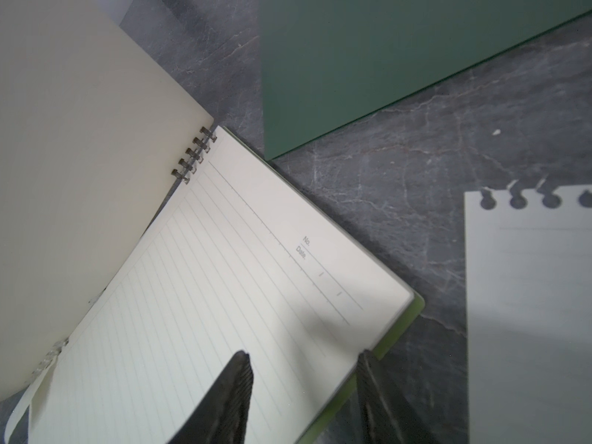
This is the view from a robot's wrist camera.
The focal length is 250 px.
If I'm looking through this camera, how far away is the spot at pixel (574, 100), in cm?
Roughly 9.5 cm

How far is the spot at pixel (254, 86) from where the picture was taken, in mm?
Roughly 205 mm

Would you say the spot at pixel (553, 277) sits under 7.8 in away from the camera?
Yes

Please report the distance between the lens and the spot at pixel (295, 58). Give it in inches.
Roughly 7.4 in

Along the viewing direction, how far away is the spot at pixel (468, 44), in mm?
Roughly 123 mm

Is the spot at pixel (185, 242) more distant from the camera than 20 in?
No

